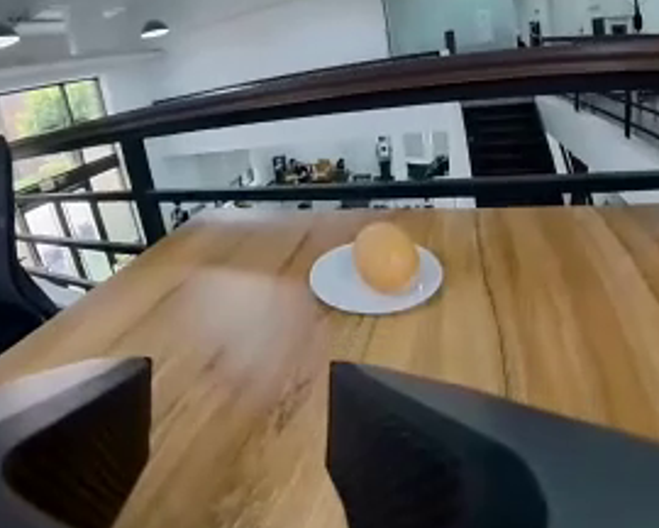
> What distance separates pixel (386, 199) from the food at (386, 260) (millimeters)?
345 millimeters
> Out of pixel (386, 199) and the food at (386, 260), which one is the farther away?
pixel (386, 199)
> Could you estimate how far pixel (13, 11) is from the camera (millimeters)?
3221 millimeters
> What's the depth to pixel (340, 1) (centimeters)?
523.7 centimeters
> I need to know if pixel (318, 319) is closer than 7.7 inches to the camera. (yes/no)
no
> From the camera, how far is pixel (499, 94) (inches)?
22.9 inches
